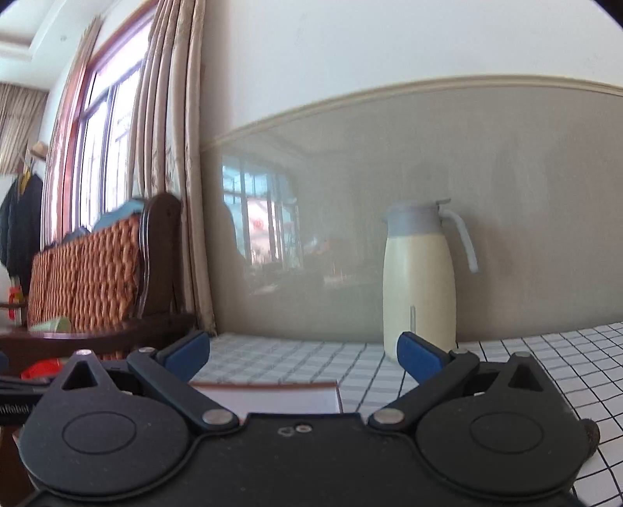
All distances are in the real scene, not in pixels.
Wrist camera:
- For the log: distance between the point at (122, 56) and the point at (209, 103)? A rough figure will do.
- I get 1396 mm.
- Please report the distance between the lens and the cream thermos jug at (419, 281). A rough figure will do.
- 434 mm or so.
- So how far away from us is the point at (122, 56) in this picture? A rough figure will do.
- Depth: 1306 mm.
- What's the range from the camera to the point at (173, 144)? A rough figure will do.
- Approximately 761 mm.
- What's the front-to-back distance from the point at (310, 367) to the point at (216, 25), relative to the camera? A rough figure will do.
- Just about 319 mm.
- Which sits further from the lens, the point at (209, 103) or the point at (57, 209)?
- The point at (57, 209) is further away.
- How far off is the point at (398, 261) from whoever took this picture? A rough figure will do.
- It's roughly 455 mm from the lens.
